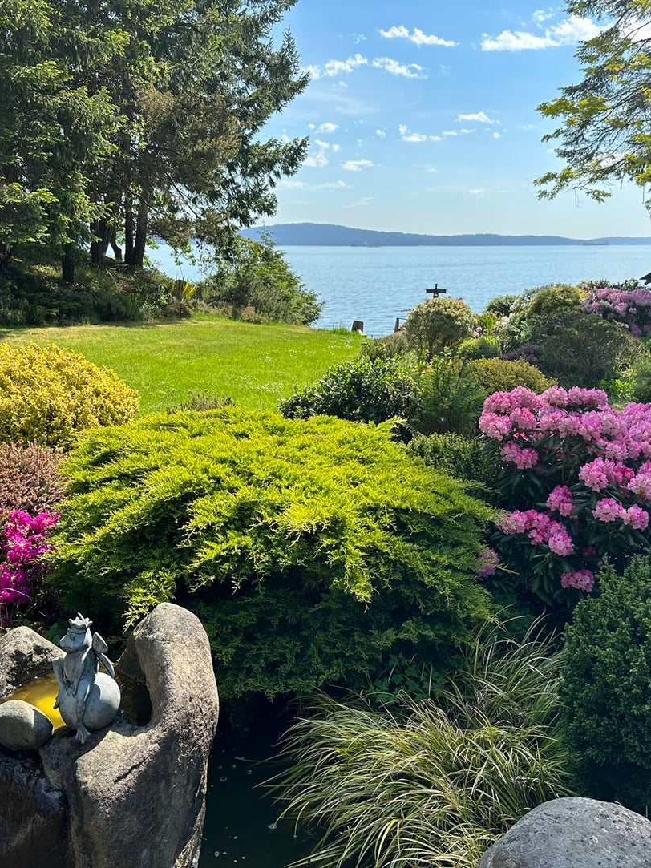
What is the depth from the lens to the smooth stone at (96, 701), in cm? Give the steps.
Edge pixels: (57, 701), (120, 701)
Actual span across the view ~ 21.0 cm
Span in the image = 120 - 57 = 63 px
Focal length ~ 700 px
Depth = focal length * actual span / span in the image = 700 * 21.0 / 63 = 233.3 cm
